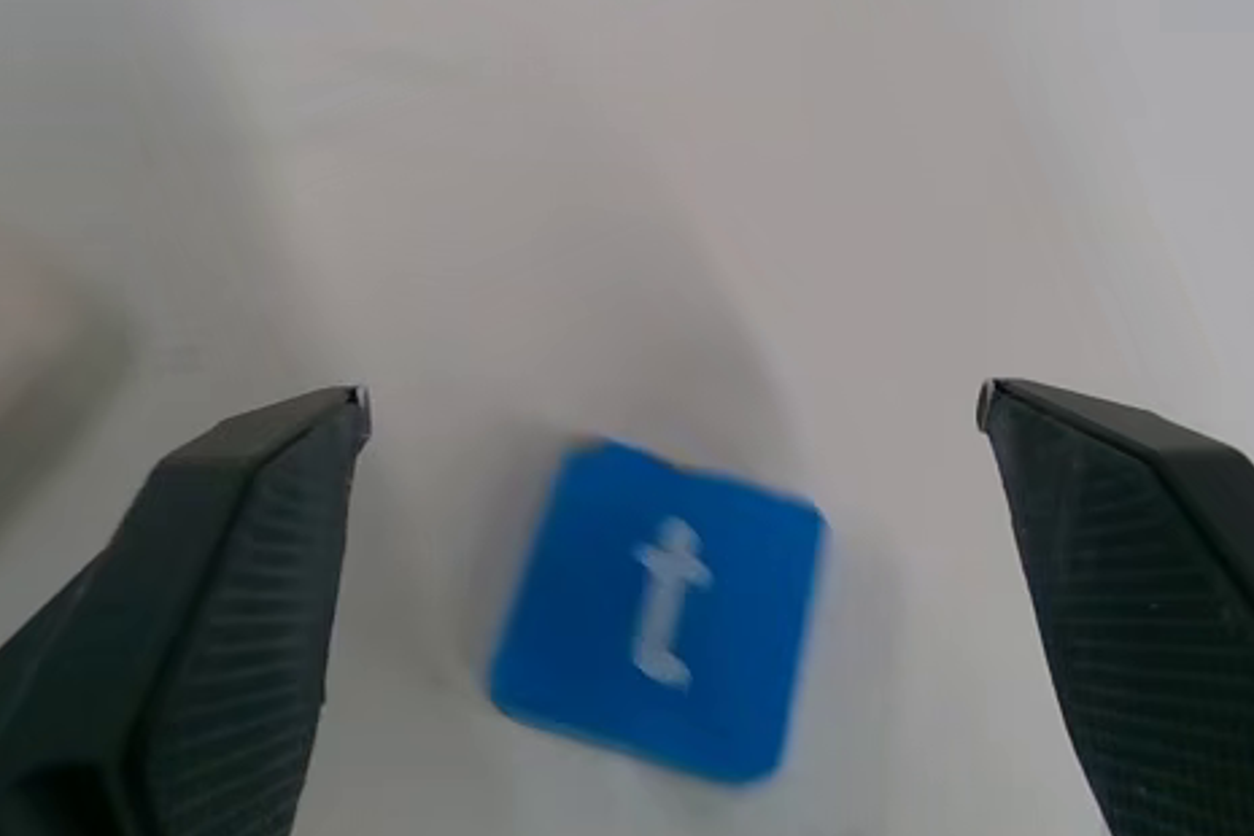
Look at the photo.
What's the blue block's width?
Roughly 0.030 meters.
